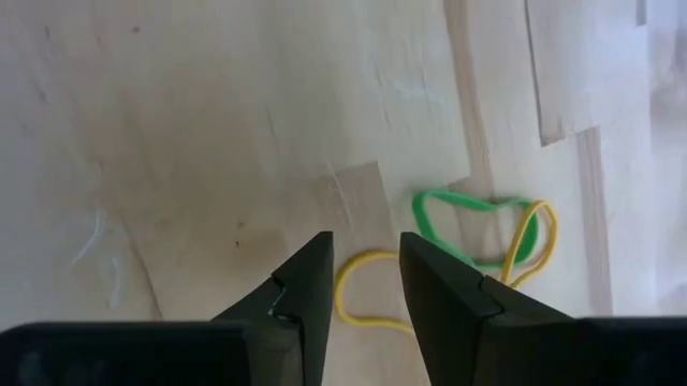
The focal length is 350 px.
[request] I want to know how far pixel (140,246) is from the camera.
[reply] Roughly 10.8 centimeters from the viewpoint.
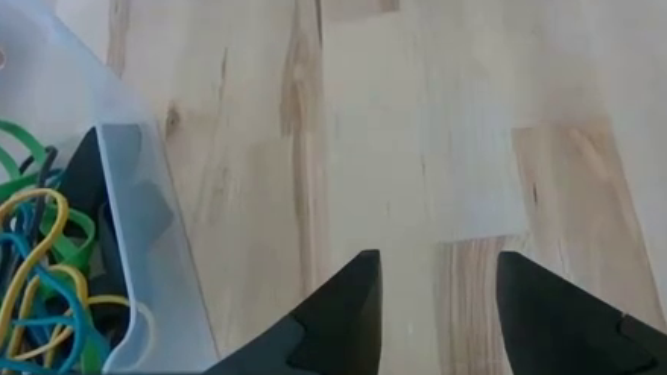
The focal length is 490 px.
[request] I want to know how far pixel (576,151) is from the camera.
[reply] Roughly 20.3 centimeters from the viewpoint.
